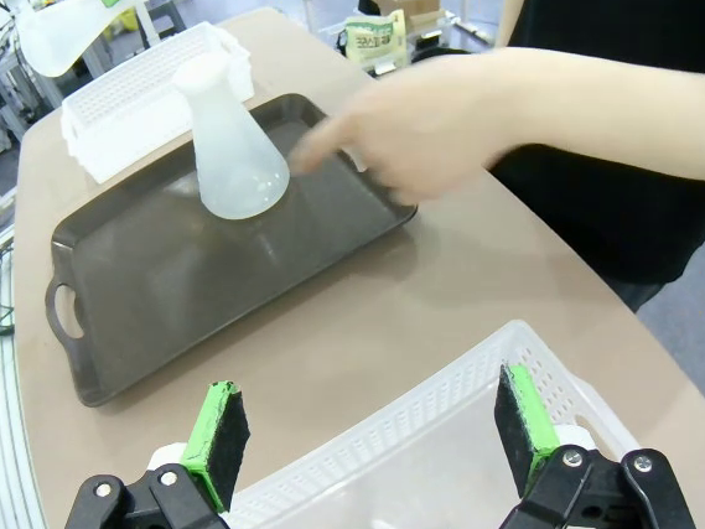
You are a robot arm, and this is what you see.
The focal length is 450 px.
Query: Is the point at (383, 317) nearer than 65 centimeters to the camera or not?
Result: Yes.
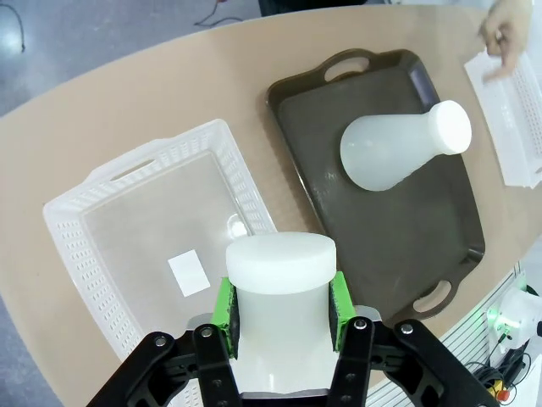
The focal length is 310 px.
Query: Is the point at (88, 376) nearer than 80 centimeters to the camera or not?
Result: Yes.
